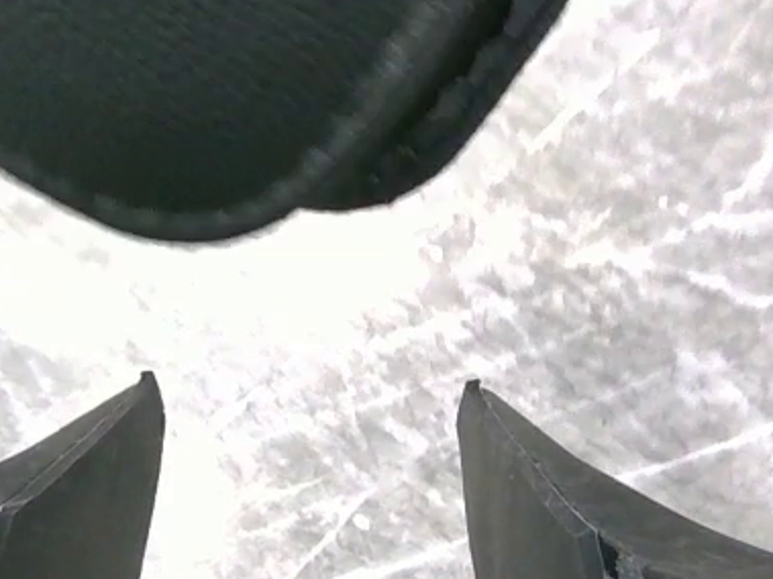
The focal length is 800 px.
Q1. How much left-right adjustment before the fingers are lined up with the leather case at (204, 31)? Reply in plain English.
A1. Maybe 0.9 cm left.

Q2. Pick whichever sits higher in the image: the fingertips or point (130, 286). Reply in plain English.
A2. In the image, point (130, 286) appears higher than the fingertips.

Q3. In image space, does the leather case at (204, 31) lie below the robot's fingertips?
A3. No.

